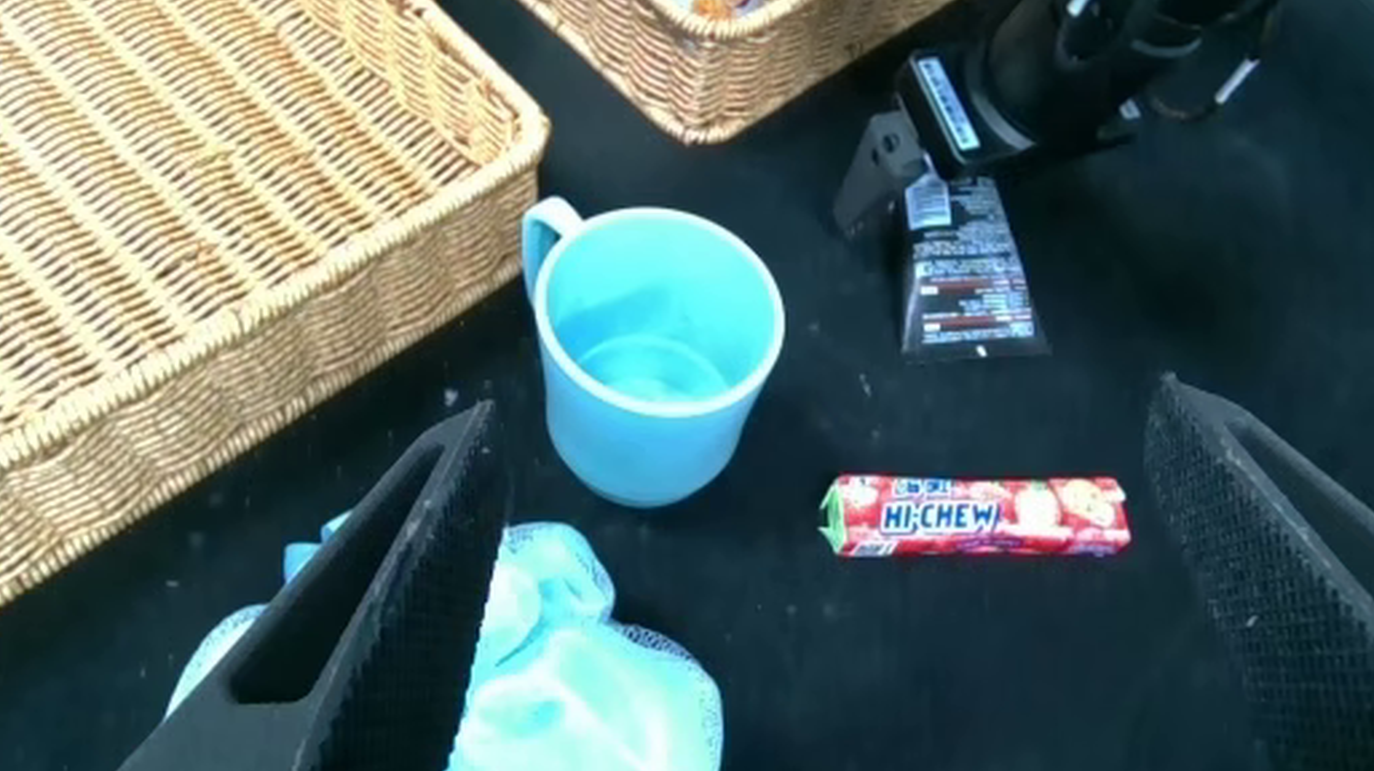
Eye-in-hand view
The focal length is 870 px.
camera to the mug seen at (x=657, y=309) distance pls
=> Roughly 0.327 m.
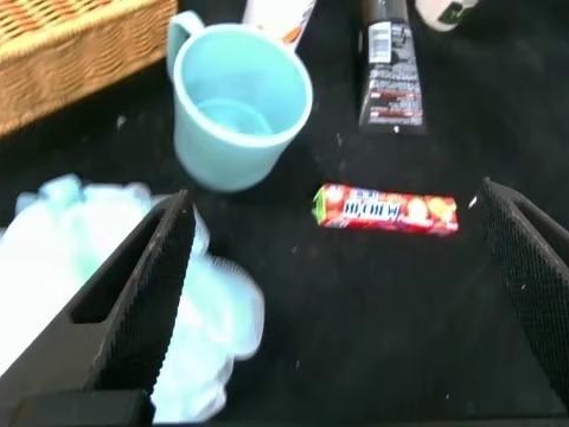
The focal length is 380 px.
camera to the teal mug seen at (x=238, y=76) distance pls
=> Roughly 0.256 m.
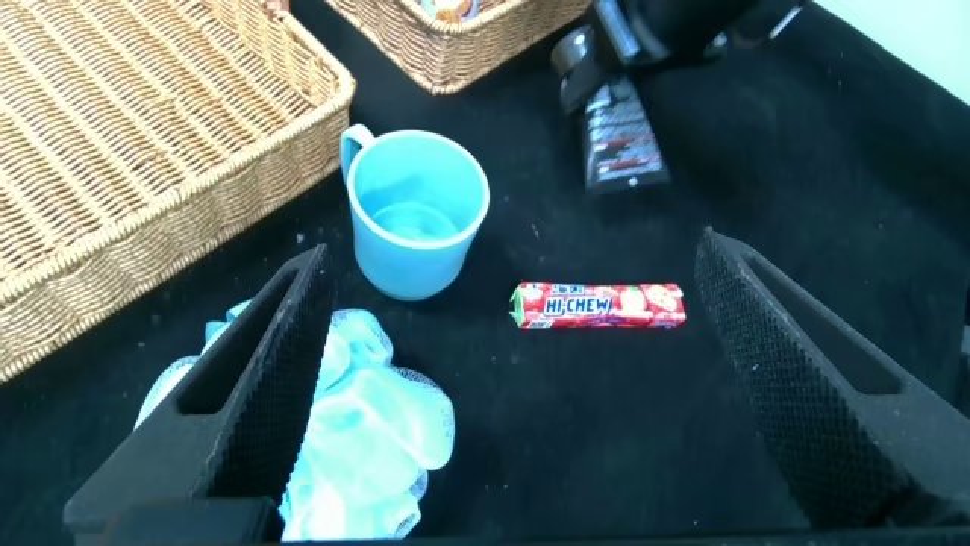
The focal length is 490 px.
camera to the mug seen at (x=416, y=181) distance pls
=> Roughly 0.319 m.
